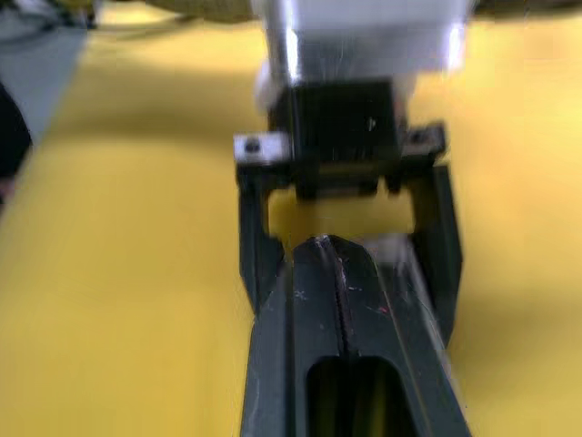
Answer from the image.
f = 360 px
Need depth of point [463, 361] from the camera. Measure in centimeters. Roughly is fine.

14

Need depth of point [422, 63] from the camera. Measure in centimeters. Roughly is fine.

8

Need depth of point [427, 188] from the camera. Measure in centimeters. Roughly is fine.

13

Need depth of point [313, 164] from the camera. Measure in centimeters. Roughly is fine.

12

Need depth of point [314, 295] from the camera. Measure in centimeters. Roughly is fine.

7

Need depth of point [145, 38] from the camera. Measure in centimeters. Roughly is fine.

28

